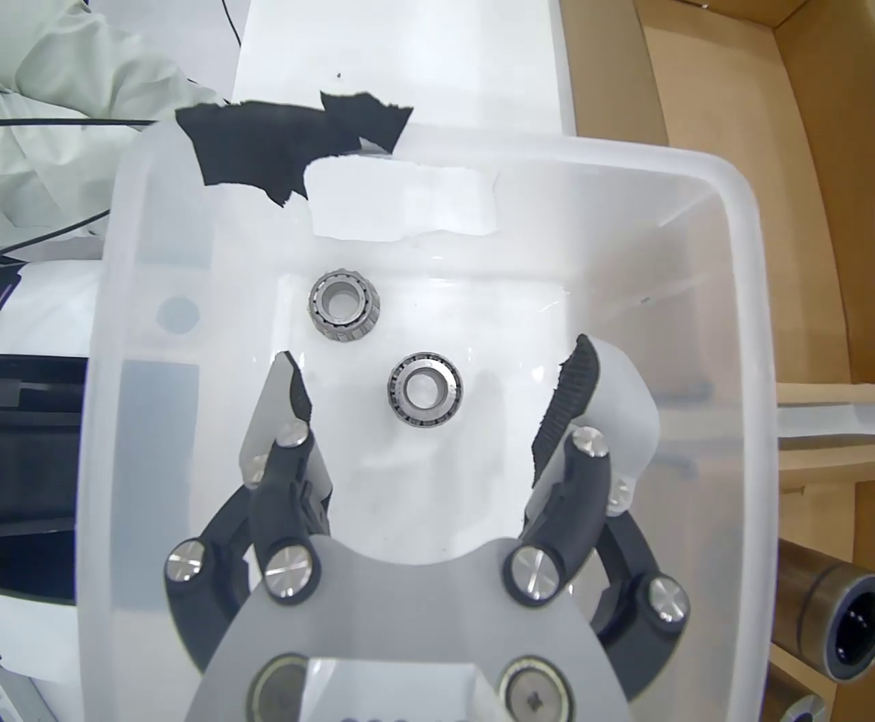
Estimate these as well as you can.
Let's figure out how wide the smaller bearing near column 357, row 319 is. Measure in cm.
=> 3.6 cm
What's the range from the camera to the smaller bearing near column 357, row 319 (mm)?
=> 170 mm
